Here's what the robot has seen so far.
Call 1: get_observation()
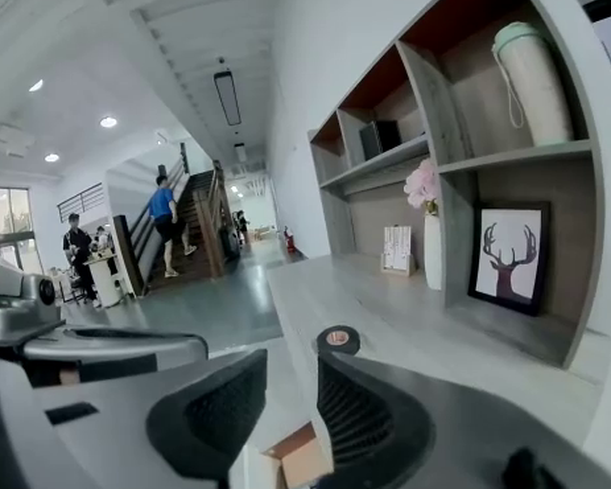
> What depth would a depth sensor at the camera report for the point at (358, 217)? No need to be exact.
around 0.9 metres
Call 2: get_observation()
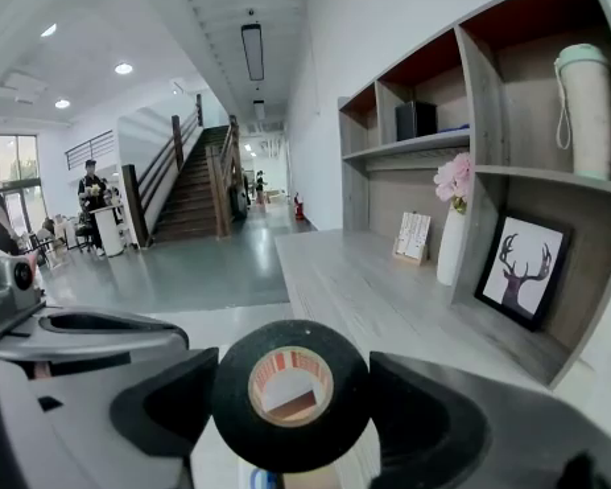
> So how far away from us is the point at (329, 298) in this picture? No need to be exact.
around 0.4 metres
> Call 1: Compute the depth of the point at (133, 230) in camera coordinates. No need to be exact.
around 2.6 metres
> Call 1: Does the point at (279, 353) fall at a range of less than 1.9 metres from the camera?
yes
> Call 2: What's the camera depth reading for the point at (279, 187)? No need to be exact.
around 4.3 metres
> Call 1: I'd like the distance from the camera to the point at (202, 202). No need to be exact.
around 2.5 metres
